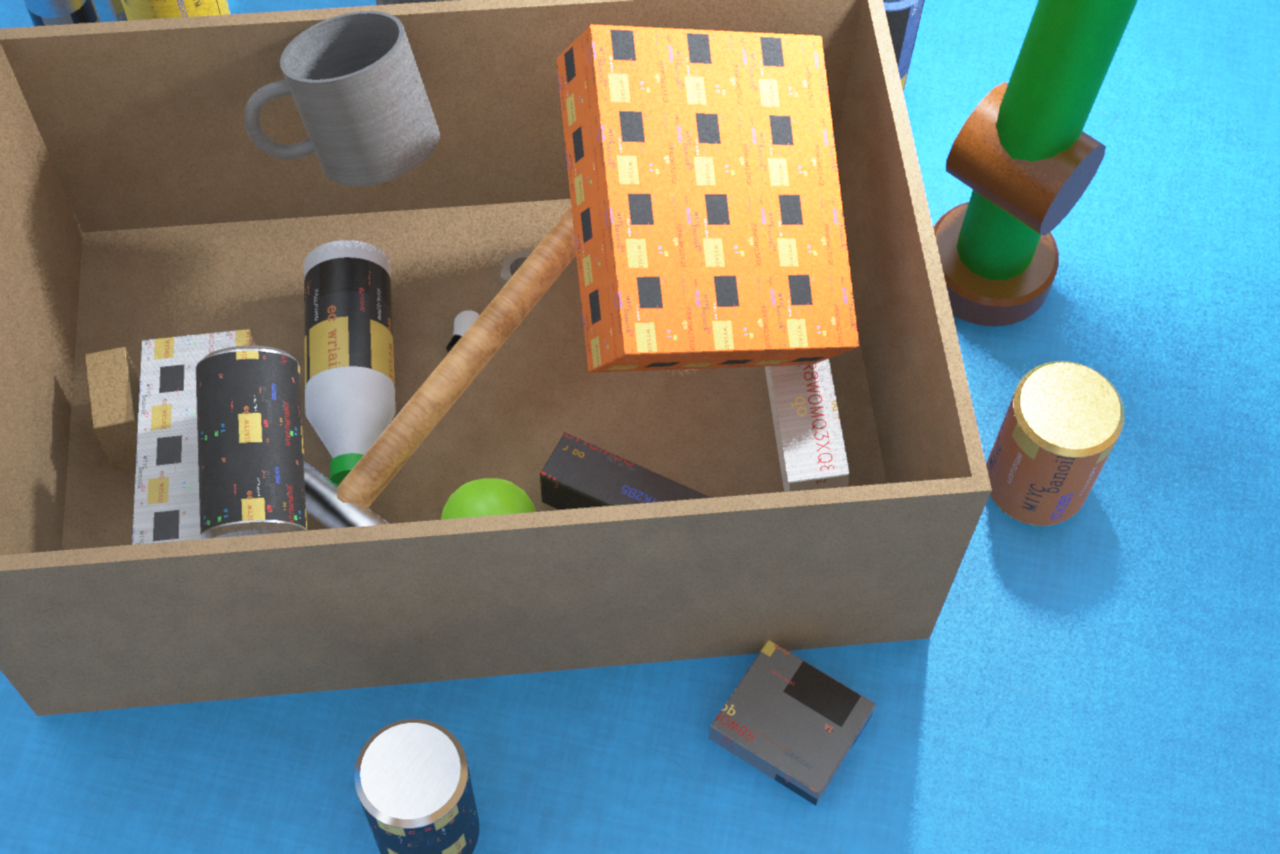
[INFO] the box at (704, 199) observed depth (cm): 111
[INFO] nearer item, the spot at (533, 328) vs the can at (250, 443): can at (250, 443)
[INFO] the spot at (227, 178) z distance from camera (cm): 131
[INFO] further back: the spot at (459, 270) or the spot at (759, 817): spot at (459, 270)
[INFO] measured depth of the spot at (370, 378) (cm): 123
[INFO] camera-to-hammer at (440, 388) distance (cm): 120
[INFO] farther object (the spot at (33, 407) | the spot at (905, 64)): spot at (905, 64)
